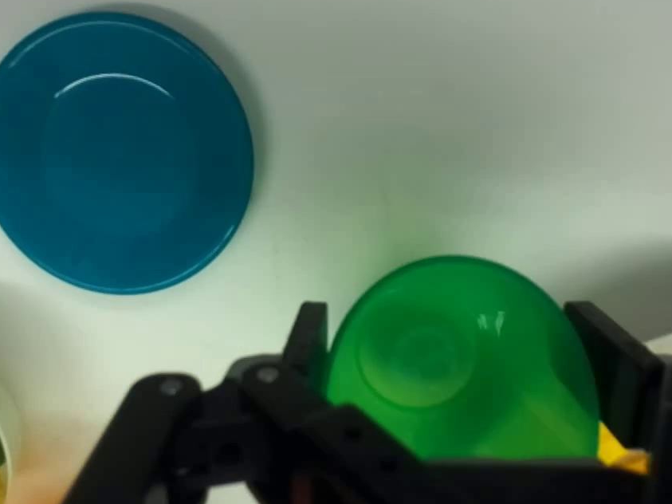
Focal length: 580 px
**Question:** I'd like the distance from the camera to the spot at x=380, y=126.
**Answer:** Roughly 21.3cm

**Question:** Estimate depth: the spot at x=346, y=121.
**Answer:** Roughly 21.2cm

**Question:** Say whether the spot at x=473, y=1 is located less than 10cm from the camera that shot this. True or false?
**Answer:** False

**Question:** Farther one, the spot at x=321, y=313 or the spot at x=584, y=212?
**Answer:** The spot at x=584, y=212

